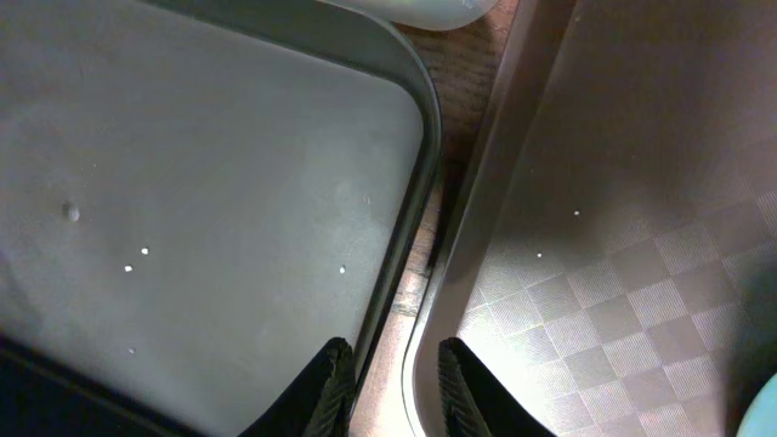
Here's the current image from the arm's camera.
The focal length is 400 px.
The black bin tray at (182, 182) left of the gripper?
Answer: yes
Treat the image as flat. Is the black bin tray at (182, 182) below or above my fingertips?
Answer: above
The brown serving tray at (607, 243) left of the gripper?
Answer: no
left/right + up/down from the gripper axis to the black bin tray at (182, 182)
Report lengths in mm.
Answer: left: 74 mm, up: 22 mm
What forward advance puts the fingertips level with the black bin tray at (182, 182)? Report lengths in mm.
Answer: approx. 62 mm
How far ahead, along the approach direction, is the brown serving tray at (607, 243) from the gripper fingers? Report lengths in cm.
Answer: approx. 2.7 cm
